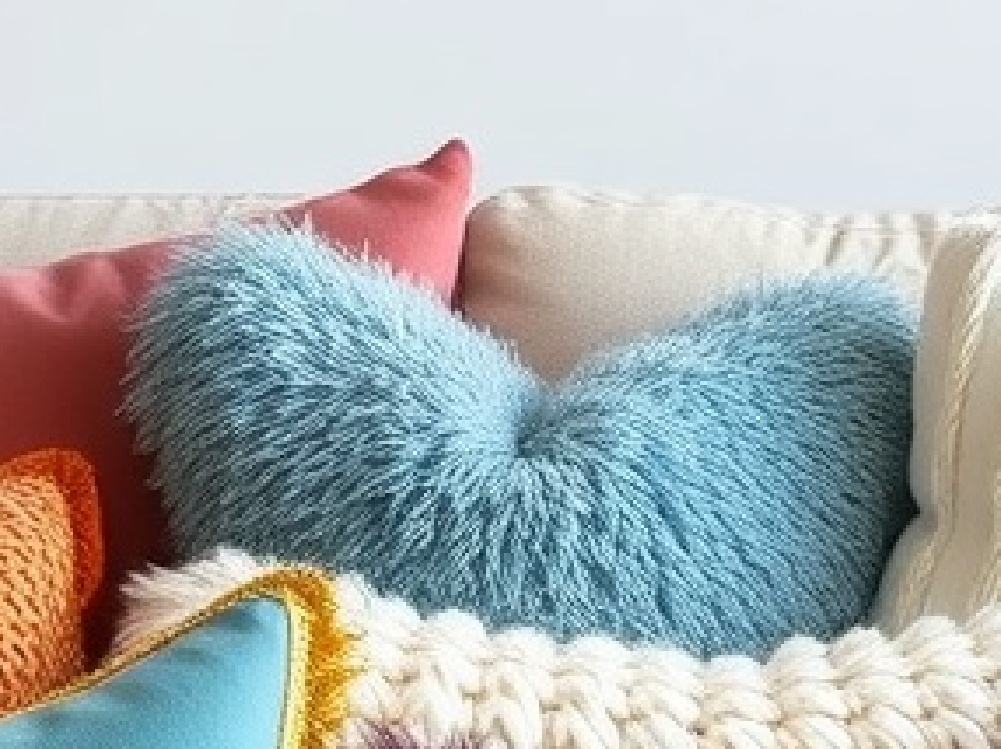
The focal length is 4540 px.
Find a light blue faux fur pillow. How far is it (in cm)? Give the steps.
Location: (530, 460)
Edges: (127, 393), (908, 502)
Apparent span = √((908 - 127)² + (502 - 393)²) = 789 px
Real span ≈ 39.1 cm
Depth = focal length · real span / apparent span = 4540 · 39.1 / 789 = 225.0 cm
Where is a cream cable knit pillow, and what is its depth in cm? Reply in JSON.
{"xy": [687, 743], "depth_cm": 204.5}
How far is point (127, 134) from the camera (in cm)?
289.7
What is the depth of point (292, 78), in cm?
287.8
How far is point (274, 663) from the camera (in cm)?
197.1
